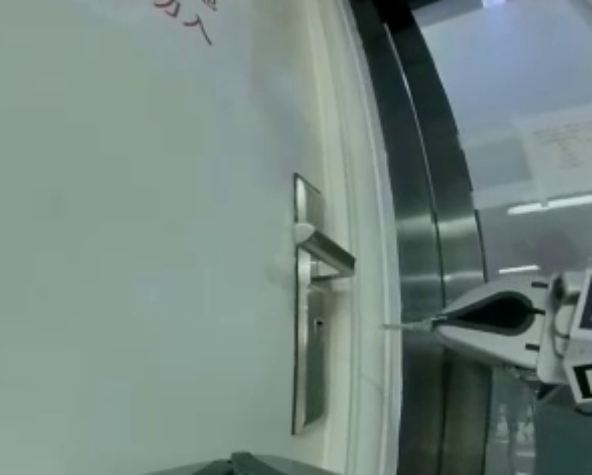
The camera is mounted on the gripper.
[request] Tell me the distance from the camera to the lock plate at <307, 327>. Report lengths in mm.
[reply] roughly 358 millimeters
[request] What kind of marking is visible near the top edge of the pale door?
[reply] Red handwritten characters
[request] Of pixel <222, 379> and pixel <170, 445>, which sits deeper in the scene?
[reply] pixel <222, 379>
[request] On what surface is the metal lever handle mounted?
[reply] The handle is mounted on a pale, smooth door.
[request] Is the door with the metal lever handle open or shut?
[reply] It appears shut.
